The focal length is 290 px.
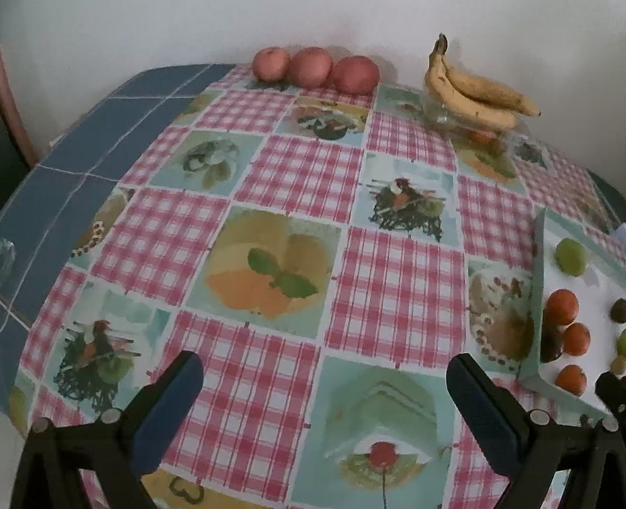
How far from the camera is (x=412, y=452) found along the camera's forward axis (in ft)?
0.559

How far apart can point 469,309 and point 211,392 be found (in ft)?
0.762

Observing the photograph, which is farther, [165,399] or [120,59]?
[120,59]

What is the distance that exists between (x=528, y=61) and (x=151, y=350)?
709 mm

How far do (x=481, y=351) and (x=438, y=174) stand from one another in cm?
22.0

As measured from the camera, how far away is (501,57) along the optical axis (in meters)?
0.368

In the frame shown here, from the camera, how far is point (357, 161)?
1.113 feet

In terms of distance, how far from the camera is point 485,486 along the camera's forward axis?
0.486ft

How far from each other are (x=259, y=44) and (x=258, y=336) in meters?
0.567

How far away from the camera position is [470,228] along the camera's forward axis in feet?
0.973

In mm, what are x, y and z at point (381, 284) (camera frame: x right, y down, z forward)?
(60, 26, 252)

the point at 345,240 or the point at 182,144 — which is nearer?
the point at 345,240

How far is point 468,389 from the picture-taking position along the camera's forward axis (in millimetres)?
81

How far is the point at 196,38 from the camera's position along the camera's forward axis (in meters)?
0.485

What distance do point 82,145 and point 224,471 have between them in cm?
52.3

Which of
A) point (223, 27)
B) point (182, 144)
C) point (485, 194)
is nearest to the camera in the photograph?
point (485, 194)

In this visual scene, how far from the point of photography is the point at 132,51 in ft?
1.668

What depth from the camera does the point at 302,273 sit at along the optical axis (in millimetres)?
254

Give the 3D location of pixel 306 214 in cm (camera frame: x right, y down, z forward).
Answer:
(-0.7, -4.0, 29.2)

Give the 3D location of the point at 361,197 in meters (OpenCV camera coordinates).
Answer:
(0.052, -0.062, 0.310)

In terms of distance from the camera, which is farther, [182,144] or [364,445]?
[182,144]

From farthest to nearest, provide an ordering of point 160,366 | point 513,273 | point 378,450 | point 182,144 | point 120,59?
point 120,59 → point 182,144 → point 513,273 → point 160,366 → point 378,450

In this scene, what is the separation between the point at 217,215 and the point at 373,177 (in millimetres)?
179
